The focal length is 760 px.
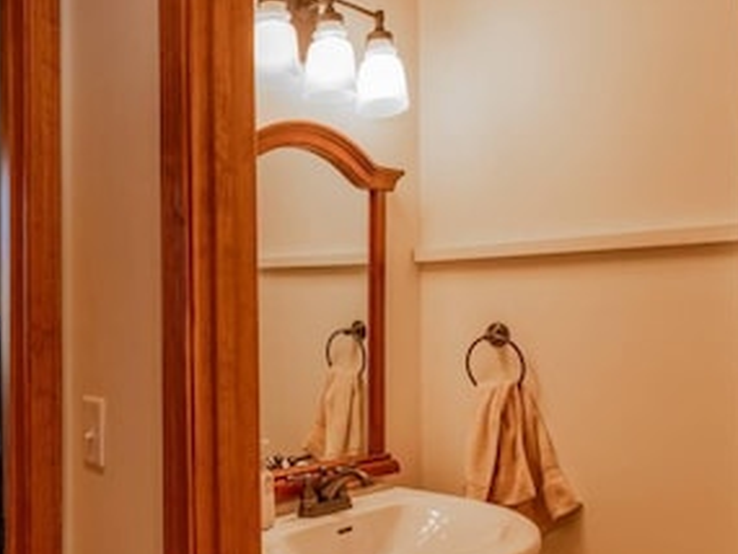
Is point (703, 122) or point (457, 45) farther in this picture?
point (457, 45)

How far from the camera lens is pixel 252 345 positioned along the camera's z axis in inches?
44.6

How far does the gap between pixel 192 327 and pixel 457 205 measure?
50.8 inches

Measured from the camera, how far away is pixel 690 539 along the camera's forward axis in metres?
1.84

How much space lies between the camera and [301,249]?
2.03 meters

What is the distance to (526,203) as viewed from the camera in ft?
6.90

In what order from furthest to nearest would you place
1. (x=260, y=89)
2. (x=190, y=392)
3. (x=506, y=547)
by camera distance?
(x=260, y=89) → (x=506, y=547) → (x=190, y=392)

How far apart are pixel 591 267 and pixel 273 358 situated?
803mm

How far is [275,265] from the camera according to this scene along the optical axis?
1.99 meters

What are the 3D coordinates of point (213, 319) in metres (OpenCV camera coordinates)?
(-0.23, 0.06, 1.08)

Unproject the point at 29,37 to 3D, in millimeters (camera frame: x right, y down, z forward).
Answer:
(-596, -423, 1258)

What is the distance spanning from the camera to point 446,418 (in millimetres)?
2215

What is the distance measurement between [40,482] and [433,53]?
1.64m

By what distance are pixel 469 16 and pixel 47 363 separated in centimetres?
154

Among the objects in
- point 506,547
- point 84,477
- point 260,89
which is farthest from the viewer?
point 260,89

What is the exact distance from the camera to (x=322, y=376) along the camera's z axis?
205 centimetres

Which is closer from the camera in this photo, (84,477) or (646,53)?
(84,477)

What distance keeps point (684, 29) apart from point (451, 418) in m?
1.09

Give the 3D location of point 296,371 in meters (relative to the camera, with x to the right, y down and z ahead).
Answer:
(-0.20, 0.25, 2.01)

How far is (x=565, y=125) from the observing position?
205cm

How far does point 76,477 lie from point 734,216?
1.44 meters

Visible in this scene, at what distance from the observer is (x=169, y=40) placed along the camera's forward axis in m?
1.09

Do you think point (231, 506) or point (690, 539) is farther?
point (690, 539)
